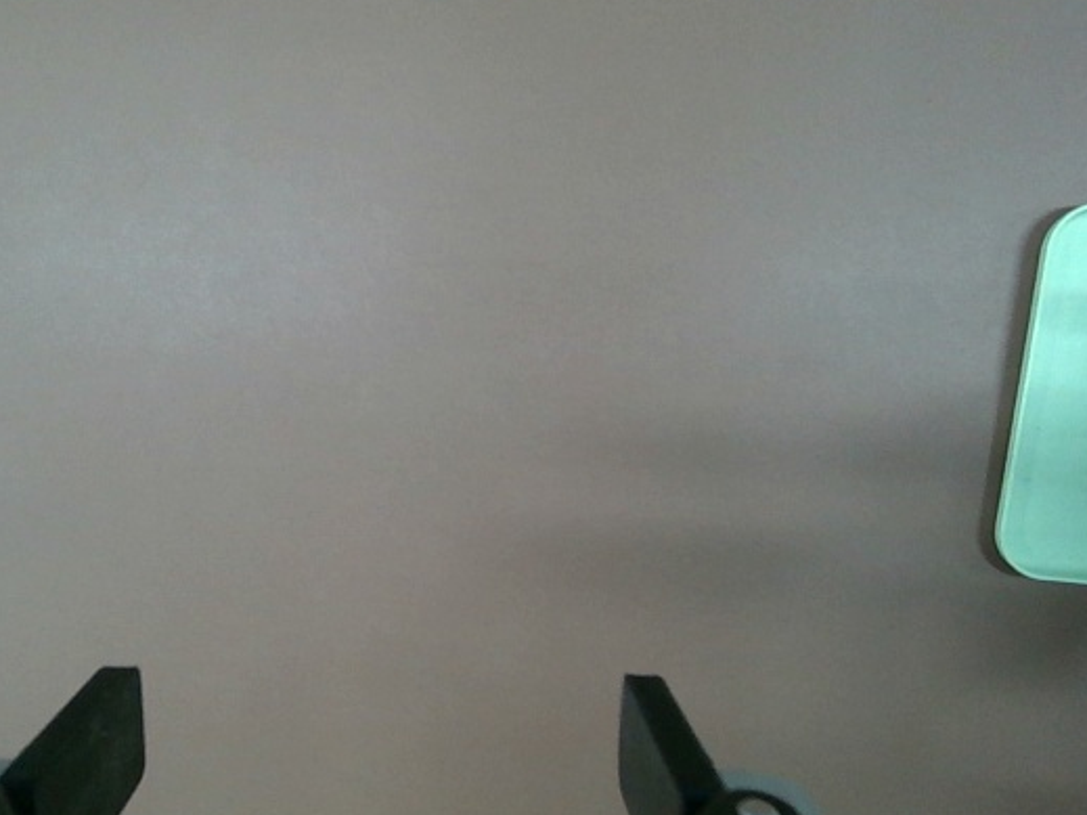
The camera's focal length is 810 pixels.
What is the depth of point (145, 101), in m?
0.581
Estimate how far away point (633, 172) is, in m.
0.572
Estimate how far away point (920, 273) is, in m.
0.571
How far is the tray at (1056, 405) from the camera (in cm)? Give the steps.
True size ≈ 24.7 cm
Opposite edges: (1044, 233), (1044, 581)
Apparent size = 581 − 233 = 348 px
Depth = focal length × true size ÷ apparent size = 810 × 24.7 ÷ 348 = 57.5 cm
